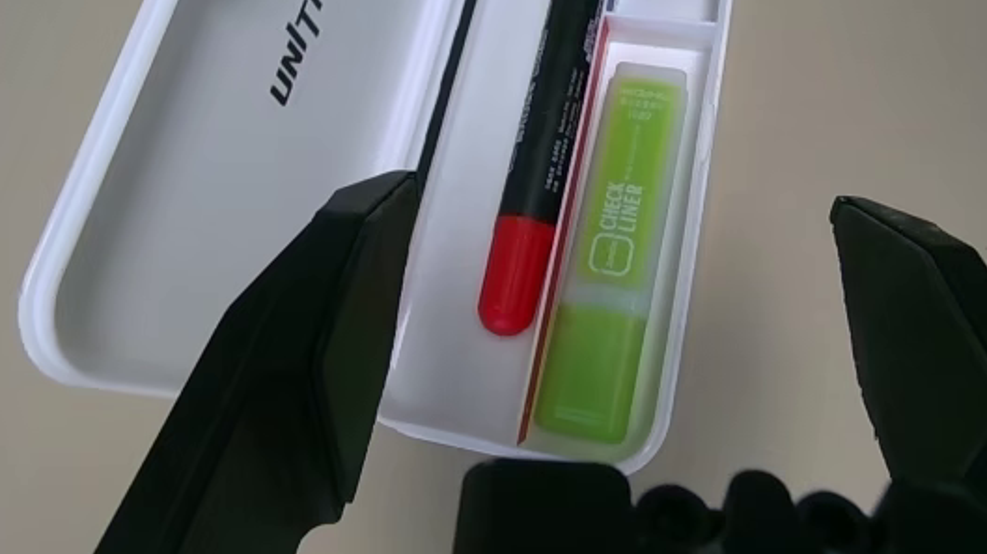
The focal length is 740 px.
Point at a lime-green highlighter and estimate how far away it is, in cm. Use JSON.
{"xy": [599, 323], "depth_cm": 20.5}
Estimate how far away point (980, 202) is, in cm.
21.3
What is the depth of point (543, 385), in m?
0.20
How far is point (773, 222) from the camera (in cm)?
22.0
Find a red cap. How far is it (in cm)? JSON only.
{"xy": [521, 252], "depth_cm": 21.3}
